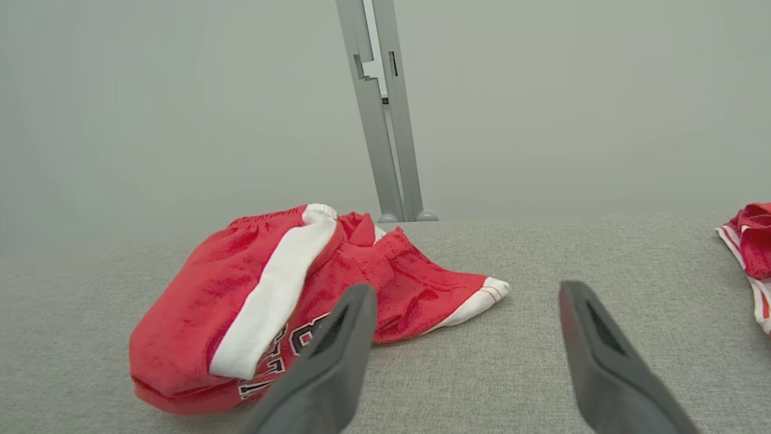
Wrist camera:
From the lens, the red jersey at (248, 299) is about 23.5 centimetres away.
